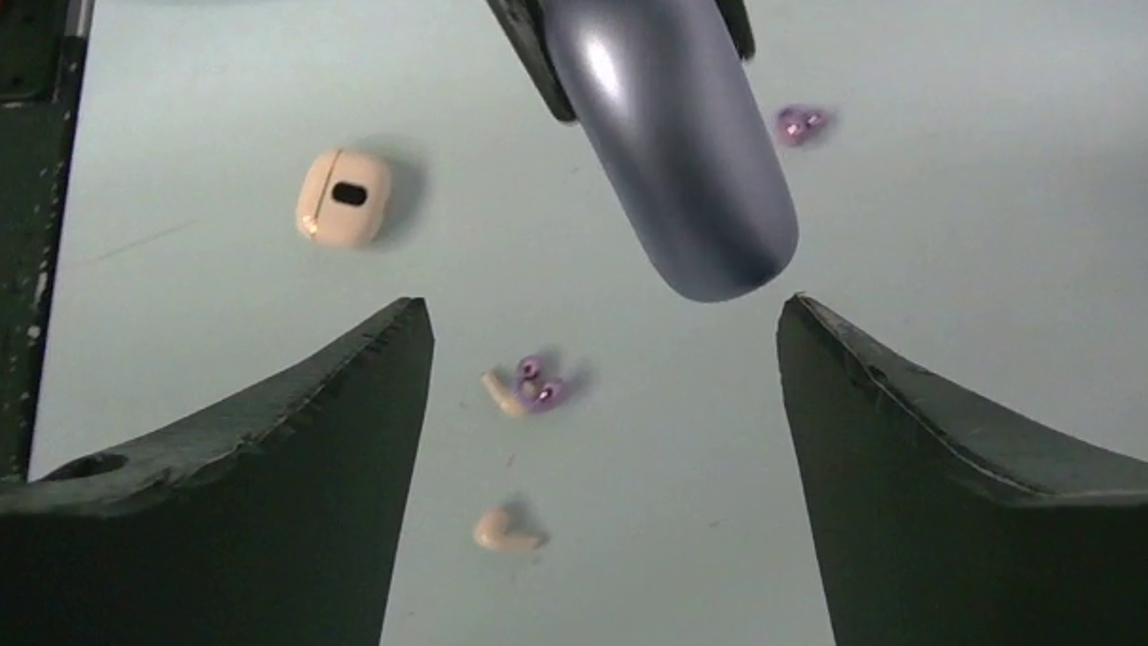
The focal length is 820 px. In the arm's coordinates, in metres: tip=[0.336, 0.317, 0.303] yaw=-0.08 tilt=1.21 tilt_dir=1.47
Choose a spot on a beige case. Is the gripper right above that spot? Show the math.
Beige case: pixel (341, 194)
Going straight down, the gripper lands at: (571, 432)
Error right in the picture ≈ -0.124 m
Error up in the picture ≈ 0.120 m
Picture right, in the arm's axes = (cos(yaw), sin(yaw)) = (cos(-0.08), sin(-0.08)) = (0.997, -0.080)
Picture up, in the arm's axes = (-sin(yaw), cos(yaw)) = (0.080, 0.997)
Move = error right × picture right + error up × picture up = -0.124 × (0.997, -0.080) + 0.120 × (0.080, 0.997) = (-0.114, 0.130) m
Goal = tip + move = (0.336, 0.317) + (-0.114, 0.130) = (0.222, 0.447) m
Distance to move = √((-0.114)² + 0.130²) = 0.173 m
Lined up (within 0.02 m)? 0.173 ≥ 0.02, so no
